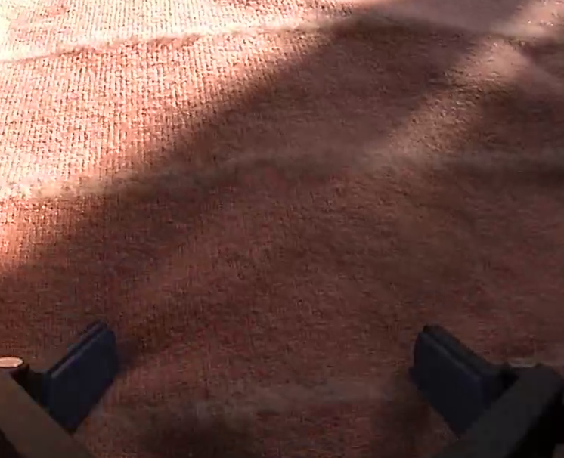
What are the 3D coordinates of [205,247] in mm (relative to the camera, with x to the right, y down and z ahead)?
(-24, 6, 176)

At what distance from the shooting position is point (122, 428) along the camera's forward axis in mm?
136

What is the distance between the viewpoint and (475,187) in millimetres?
205

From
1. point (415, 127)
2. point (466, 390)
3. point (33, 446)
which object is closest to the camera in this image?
point (33, 446)

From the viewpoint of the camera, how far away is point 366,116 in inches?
8.77

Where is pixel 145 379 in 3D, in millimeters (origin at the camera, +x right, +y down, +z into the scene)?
(-37, 41, 146)

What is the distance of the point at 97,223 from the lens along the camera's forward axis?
0.588ft

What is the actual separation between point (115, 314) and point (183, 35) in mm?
146

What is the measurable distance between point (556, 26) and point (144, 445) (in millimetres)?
306

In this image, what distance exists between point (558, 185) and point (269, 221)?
4.74 inches

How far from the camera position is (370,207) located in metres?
0.193

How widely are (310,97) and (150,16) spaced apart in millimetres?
97

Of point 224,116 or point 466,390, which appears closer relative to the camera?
point 466,390

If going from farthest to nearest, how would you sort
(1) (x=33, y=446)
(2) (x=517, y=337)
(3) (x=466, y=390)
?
(2) (x=517, y=337) > (3) (x=466, y=390) > (1) (x=33, y=446)

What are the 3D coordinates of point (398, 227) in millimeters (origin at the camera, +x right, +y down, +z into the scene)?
(39, 0, 189)

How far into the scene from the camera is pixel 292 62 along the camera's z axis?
0.786ft

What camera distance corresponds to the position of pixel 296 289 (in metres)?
0.169

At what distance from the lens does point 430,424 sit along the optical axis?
0.145 meters

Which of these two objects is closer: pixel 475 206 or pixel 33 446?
pixel 33 446

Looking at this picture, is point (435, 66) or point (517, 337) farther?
point (435, 66)

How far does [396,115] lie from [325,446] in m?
0.139

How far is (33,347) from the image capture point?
0.148 m

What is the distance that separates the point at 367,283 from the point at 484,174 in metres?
0.075
